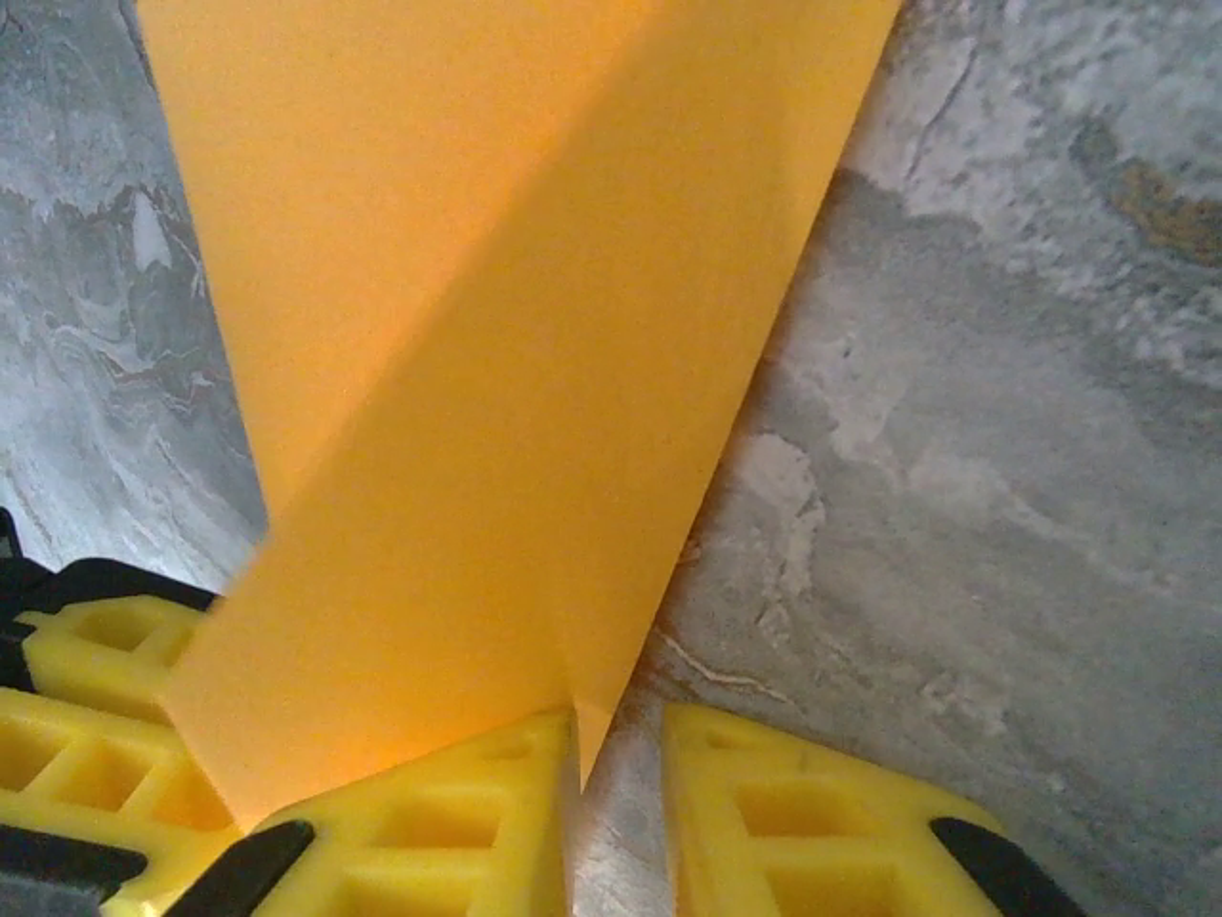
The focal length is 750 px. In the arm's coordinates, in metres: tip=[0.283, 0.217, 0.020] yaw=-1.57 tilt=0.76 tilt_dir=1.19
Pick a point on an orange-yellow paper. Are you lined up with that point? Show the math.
Orange-yellow paper: at (548, 335)
Going straight down, the gripper lands at: (649, 724)
Gap right in the image: about -0.006 m
Gap up in the image: about 0.050 m
Image right, in the arm's axes = (cos(yaw), sin(yaw)) = (cos(-1.57), sin(-1.57)) = (0.001, -1.000)
Image up, in the arm's axes = (-sin(yaw), cos(yaw)) = (1.000, 0.001)
Move = gap right * image right + gap up * image up = -0.006 * (0.001, -1.000) + 0.050 * (1.000, 0.001) = (0.050, 0.006) m
Target = tip + move = (0.283, 0.217) + (0.050, 0.006) = (0.333, 0.223) m
Length of the move = sqrt(0.050^2 + 0.006^2) = 0.050 m
Lined up (within 0.02 m)? 0.050 >= 0.02, so no
